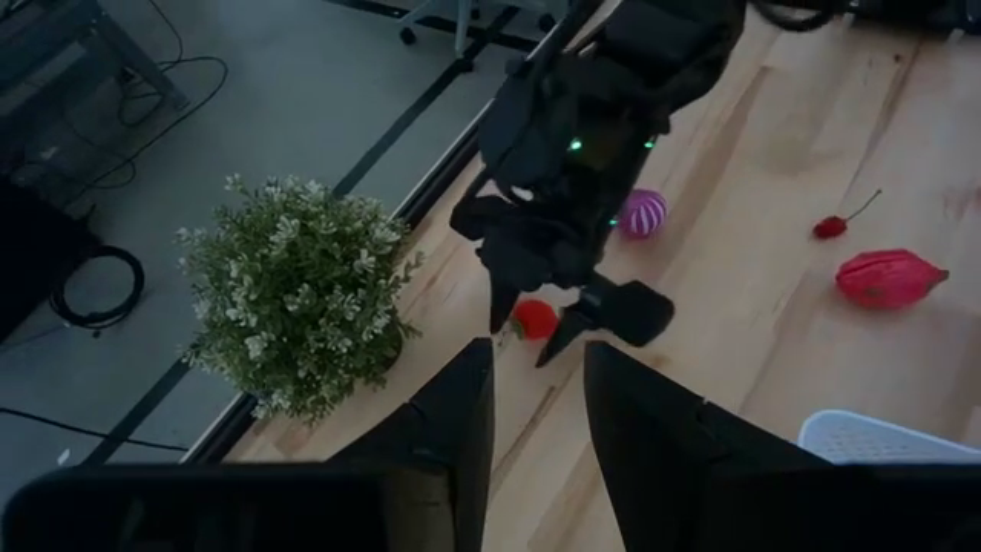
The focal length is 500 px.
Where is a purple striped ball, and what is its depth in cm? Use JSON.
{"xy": [646, 207], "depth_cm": 48.2}
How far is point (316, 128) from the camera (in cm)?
210.3
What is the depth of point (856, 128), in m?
0.527
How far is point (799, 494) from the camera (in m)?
0.042
